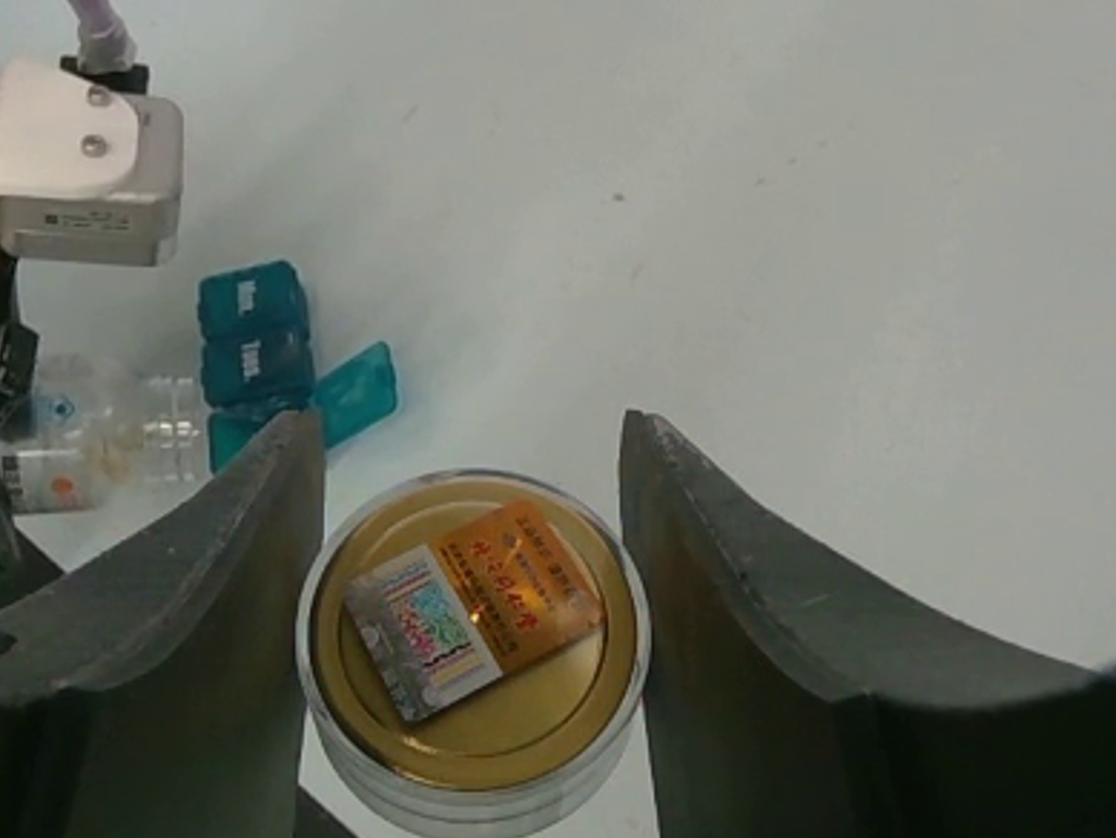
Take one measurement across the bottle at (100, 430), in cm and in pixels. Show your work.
True size ≈ 4.7 cm
Edge pixels: (91, 357), (109, 499)
Apparent size = √((109 - 91)² + (499 - 357)²) = 143 px
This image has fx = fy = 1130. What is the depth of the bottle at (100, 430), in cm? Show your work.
Depth = focal length × true size / apparent size = 1130 × 4.7 / 143 = 37.1 cm
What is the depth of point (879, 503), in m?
0.380
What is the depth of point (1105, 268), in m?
0.410
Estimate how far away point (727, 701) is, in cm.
8.7
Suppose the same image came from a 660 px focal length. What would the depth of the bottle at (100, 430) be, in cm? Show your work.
Depth = focal length × true size / apparent size = 660 × 4.7 / 143 = 21.7 cm
